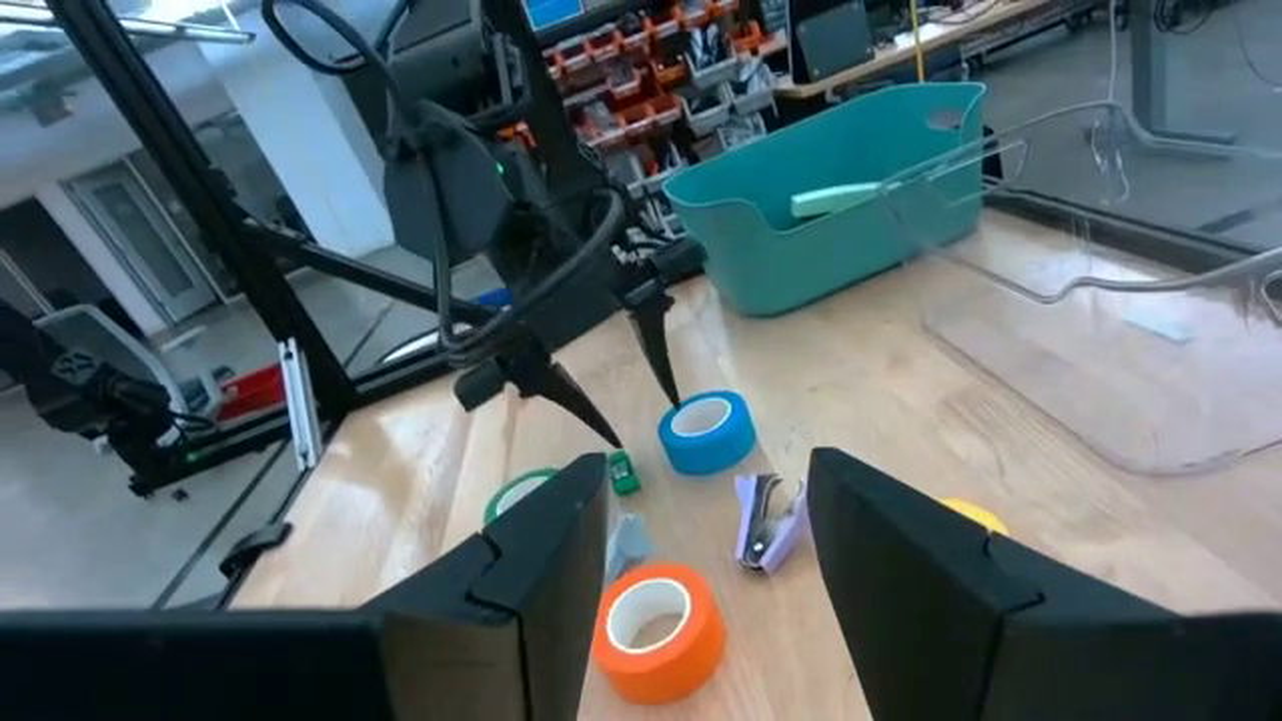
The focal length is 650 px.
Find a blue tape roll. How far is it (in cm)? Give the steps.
Pixel: (706, 429)
Opposite edges: (666, 454), (748, 413)
Size in pixels = √((748 - 666)² + (454 - 413)²) = 92 px
Actual size ≈ 6.1 cm
Distance from the camera = focal length × actual size / size in pixels = 650 × 6.1 / 92 = 43.1 cm
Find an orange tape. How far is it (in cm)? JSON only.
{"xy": [662, 671], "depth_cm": 28.1}
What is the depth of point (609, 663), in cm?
29.0
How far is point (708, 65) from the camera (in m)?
2.267
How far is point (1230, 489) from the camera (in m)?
0.280
